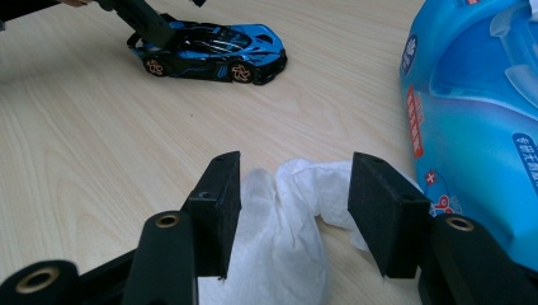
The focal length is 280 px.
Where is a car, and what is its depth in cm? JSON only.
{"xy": [209, 54], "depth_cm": 25.0}
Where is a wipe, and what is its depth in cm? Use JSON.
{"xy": [279, 248], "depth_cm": 14.6}
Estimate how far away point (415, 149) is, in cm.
15.8
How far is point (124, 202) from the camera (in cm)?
18.0
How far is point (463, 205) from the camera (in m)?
0.115
